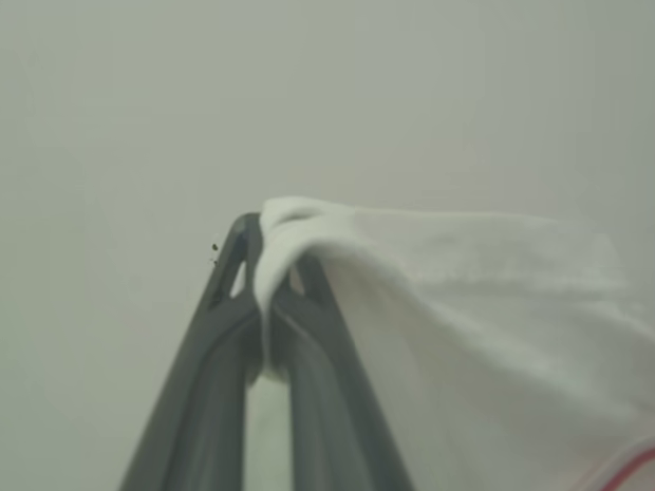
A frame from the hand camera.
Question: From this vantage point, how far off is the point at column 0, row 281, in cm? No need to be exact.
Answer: 33 cm

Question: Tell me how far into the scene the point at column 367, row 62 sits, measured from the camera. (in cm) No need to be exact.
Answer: 37 cm

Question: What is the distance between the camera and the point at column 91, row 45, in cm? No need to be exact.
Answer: 33 cm

